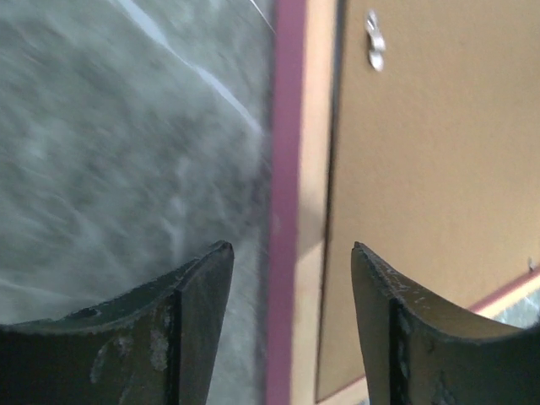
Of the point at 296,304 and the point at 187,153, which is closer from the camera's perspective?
the point at 187,153

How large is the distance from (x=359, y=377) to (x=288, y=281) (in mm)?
91

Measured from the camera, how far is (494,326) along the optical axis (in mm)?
63

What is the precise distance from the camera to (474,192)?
0.838 ft

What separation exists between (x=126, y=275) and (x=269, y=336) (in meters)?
0.077

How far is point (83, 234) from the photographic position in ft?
0.407

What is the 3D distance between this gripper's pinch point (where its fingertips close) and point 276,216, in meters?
0.021

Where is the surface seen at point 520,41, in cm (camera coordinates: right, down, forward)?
(19.0, -12.3, 25.9)

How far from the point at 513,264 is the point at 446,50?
0.731 ft

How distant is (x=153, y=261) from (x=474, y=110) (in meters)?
0.225

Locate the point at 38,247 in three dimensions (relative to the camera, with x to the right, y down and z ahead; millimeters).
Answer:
(-71, 14, 117)

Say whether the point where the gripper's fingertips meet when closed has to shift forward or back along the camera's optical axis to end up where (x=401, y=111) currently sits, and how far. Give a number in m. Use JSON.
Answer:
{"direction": "forward", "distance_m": 0.045}

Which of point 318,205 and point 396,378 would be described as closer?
point 396,378

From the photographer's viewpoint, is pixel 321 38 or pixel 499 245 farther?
pixel 499 245

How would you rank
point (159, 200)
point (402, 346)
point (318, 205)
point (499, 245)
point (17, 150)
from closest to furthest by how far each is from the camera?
point (402, 346) < point (17, 150) < point (159, 200) < point (318, 205) < point (499, 245)

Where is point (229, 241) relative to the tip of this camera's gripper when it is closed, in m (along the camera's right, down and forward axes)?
(-0.025, -0.002, 0.007)

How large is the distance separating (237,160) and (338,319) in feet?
0.334

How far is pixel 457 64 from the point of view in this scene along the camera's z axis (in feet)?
0.713

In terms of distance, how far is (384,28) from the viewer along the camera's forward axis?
0.177 metres

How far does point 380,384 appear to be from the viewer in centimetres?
8.8

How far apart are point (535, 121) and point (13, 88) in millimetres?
359

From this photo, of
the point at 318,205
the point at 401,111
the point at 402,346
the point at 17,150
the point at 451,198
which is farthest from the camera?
the point at 451,198

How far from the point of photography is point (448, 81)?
215 millimetres

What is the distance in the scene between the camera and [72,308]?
0.126m

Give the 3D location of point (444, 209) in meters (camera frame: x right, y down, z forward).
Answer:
(0.117, 0.005, 0.235)

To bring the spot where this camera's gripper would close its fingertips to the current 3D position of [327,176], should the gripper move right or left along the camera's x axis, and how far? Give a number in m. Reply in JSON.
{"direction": "right", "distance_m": 0.019}

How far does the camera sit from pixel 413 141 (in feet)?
0.669
